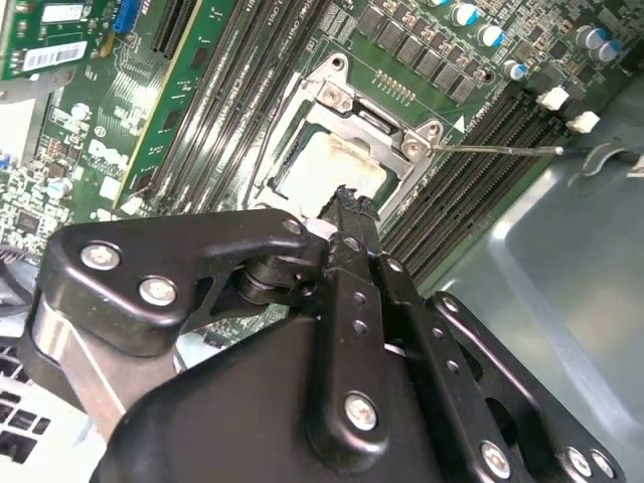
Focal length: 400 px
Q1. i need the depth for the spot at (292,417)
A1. 6.3 centimetres.

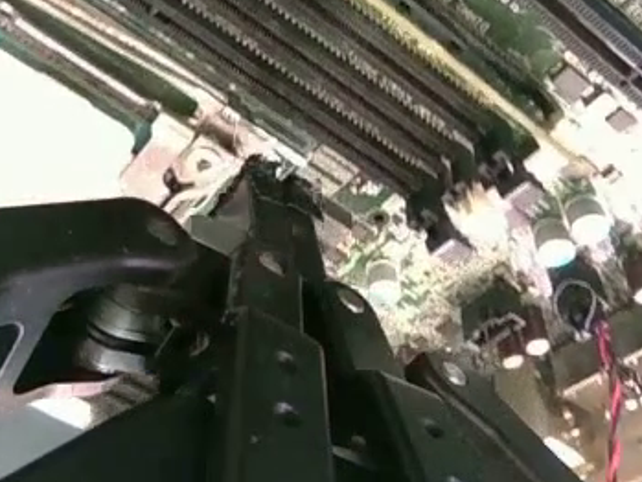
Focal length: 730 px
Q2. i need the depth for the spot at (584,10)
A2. 13.6 centimetres.

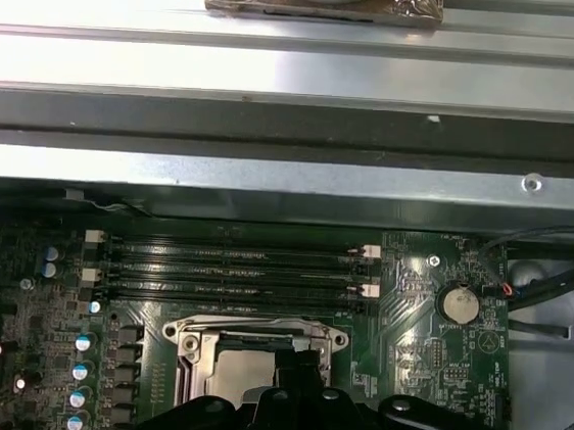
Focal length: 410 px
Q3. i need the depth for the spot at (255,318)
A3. 22.4 centimetres.

